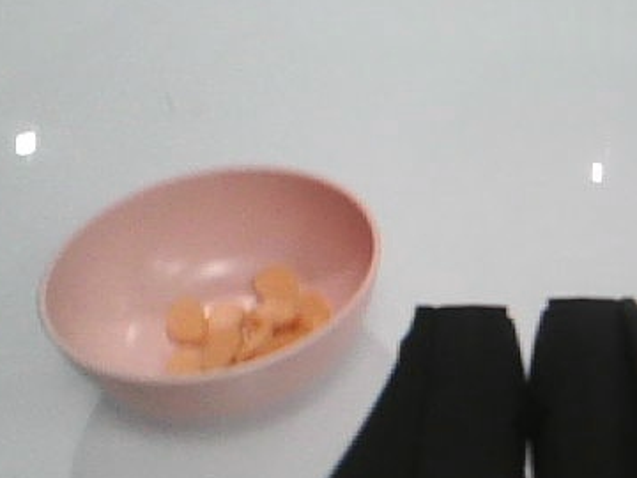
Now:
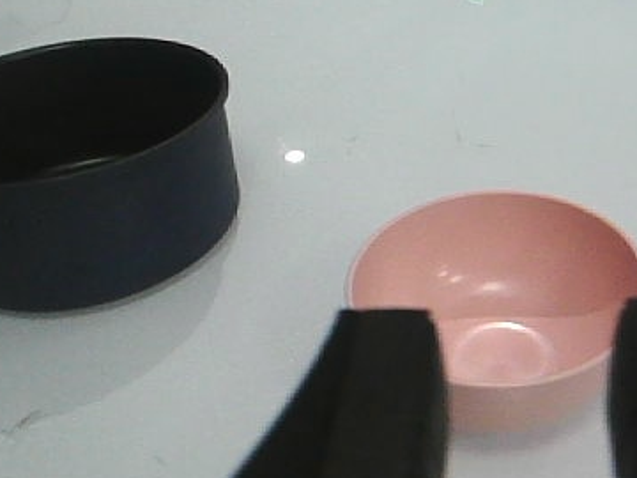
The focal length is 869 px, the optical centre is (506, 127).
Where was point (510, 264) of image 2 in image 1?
[235, 243]
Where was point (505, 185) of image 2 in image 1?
[231, 161]
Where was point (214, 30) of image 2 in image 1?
out of view
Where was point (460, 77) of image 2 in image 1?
[175, 53]
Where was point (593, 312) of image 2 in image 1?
[329, 278]
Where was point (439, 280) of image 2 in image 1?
[156, 272]
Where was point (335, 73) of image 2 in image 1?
[26, 64]
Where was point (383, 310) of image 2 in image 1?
on the gripper
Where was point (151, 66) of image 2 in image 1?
out of view
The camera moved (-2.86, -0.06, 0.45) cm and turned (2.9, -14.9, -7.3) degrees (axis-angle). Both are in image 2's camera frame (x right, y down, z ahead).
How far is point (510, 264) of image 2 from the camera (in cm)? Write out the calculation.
Same point in image 1: (235, 243)
Lens distortion: small
With the camera's turn undone = (235, 243) rotated by (-2.9, 14.9, 7.3) degrees = (453, 262)
Disparity in x = 453 − 510 = -57 px
Pixels from centre = 453 − 506 = -53 px
Depth = (focal length × move right − pixels from centre × move ahead) / disparity = (869 × (-2.86) − (-53) × 0.45) / (-57) = (-2485.34 − (-23.85)) / (-57) = -2461.49 / (-57) = 43.2 cm
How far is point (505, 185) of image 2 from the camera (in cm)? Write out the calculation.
Same point in image 1: (231, 161)
Lens distortion: small
With the camera's turn undone = (231, 161) rotated by (-2.9, 14.9, 7.3) degrees = (460, 183)
Disparity in x = 460 − 505 = -45 px
Pixels from centre = 460 − 506 = -46 px
Depth = (focal length × move right − pixels from centre × move ahead) / disparity = (869 × (-2.86) − (-46) × 0.45) / (-45) = (-2485.34 − (-20.7)) / (-45) = -2464.64 / (-45) = 54.8 cm
